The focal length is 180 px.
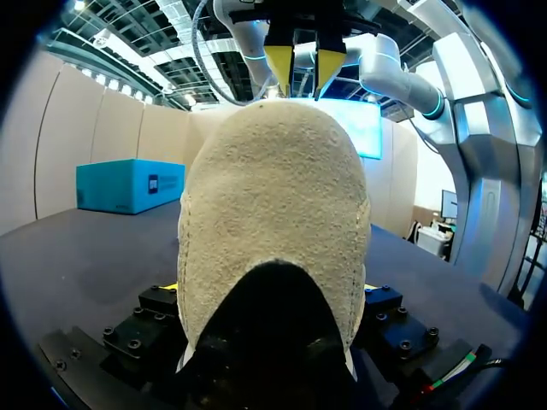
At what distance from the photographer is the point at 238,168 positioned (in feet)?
0.211

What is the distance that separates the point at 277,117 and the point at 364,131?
79.90 inches

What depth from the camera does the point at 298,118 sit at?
0.064m

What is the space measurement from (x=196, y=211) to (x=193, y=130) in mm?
2886

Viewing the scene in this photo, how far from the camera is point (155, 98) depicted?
4.156 metres

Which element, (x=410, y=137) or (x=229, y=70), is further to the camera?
(x=229, y=70)

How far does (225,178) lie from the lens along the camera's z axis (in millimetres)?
64

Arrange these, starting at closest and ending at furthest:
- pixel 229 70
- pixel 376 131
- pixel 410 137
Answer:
pixel 376 131, pixel 410 137, pixel 229 70

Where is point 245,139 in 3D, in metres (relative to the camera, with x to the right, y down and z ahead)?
(-0.010, -0.027, 0.065)

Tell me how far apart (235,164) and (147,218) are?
15.61 inches

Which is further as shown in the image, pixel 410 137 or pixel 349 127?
pixel 410 137

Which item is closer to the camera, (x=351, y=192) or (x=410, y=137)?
(x=351, y=192)

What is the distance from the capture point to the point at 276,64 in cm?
9.3

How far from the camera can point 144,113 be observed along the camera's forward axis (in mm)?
1748

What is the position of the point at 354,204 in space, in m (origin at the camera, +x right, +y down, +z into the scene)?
(0.032, -0.002, 0.064)

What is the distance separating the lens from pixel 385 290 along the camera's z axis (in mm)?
84

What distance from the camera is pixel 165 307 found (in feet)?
0.217

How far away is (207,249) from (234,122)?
0.051 meters

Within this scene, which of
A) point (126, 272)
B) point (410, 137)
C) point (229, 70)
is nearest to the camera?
point (126, 272)

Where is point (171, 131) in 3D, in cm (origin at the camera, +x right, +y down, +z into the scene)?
(-147.7, -113.5, 218.6)

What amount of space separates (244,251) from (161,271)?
163 millimetres

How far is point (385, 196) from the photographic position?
2178mm

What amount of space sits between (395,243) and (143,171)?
24.35 inches
